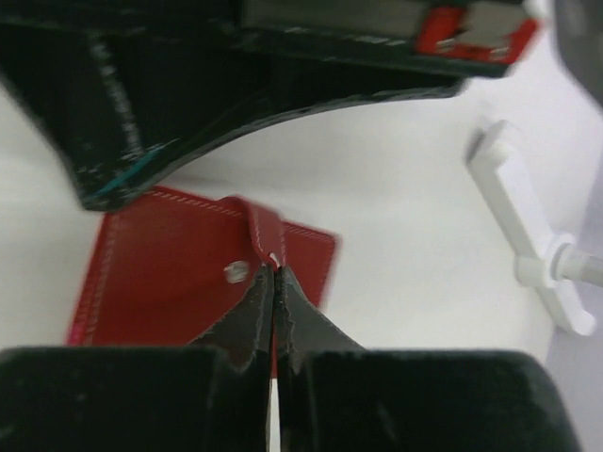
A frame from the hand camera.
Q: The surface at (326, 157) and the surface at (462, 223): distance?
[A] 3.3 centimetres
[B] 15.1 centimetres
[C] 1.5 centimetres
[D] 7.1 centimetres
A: [B] 15.1 centimetres
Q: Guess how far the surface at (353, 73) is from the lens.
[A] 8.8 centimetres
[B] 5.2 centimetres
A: [A] 8.8 centimetres
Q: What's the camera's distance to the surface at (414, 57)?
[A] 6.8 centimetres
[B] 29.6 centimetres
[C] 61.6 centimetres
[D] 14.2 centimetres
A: [A] 6.8 centimetres
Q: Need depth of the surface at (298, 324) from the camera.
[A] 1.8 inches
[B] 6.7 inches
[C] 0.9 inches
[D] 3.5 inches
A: [D] 3.5 inches
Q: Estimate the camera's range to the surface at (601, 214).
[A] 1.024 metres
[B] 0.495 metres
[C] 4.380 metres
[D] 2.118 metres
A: [B] 0.495 metres
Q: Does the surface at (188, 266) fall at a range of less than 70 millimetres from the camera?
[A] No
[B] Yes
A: [A] No
